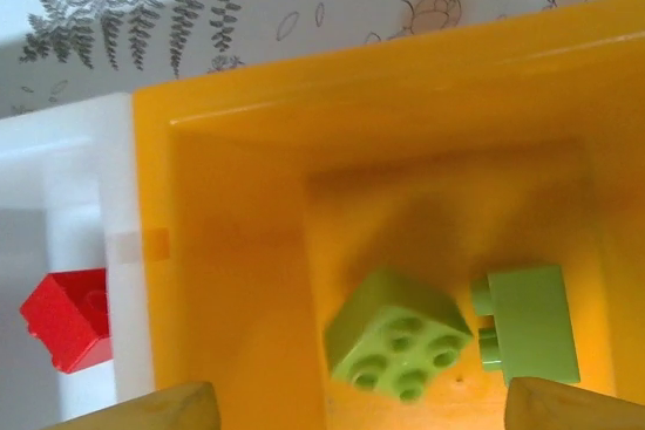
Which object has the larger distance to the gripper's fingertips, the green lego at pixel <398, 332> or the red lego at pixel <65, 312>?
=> The red lego
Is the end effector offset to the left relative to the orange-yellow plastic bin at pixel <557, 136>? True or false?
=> True
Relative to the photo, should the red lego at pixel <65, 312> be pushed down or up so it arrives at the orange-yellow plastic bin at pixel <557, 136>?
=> Up
